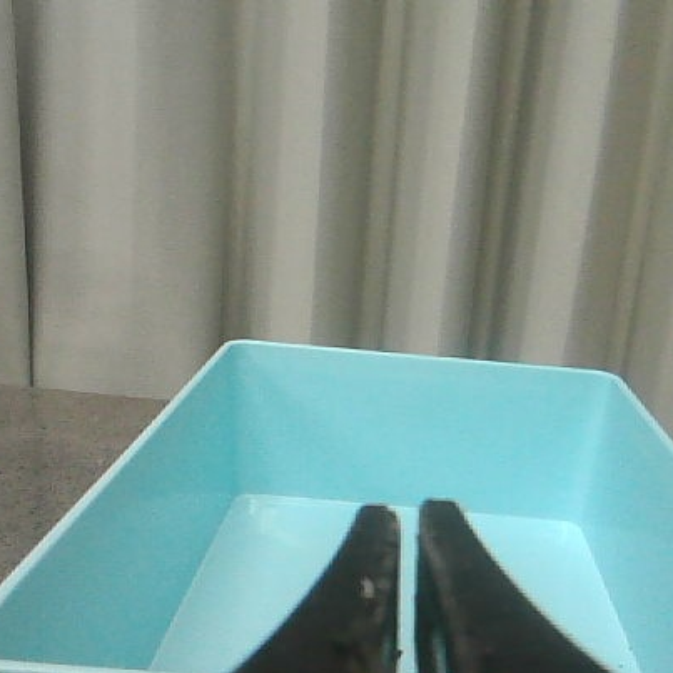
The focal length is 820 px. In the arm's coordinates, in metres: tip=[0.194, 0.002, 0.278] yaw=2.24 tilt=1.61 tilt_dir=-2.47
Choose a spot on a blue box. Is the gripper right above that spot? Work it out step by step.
Blue box: pixel (423, 435)
Going straight down, the gripper lands: below the picture
Error right in the picture ≈ 0.035 m
Error up in the picture ≈ 0.366 m
Picture right, in the arm's axes = (cos(yaw), sin(yaw)) = (cos(2.24), sin(2.24)) = (-0.620, 0.784)
Picture up, in the arm's axes = (-sin(yaw), cos(yaw)) = (-0.784, -0.620)
Move = error right × picture right + error up × picture up = 0.035 × (-0.620, 0.784) + 0.366 × (-0.784, -0.620) = (-0.309, -0.199) m
Goal = tip + move = (0.194, 0.002) + (-0.309, -0.199) = (-0.115, -0.197) m
Distance to move = √((-0.309)² + (-0.199)²) = 0.368 m
Lined up (within 0.02 m)? 0.368 ≥ 0.02, so no
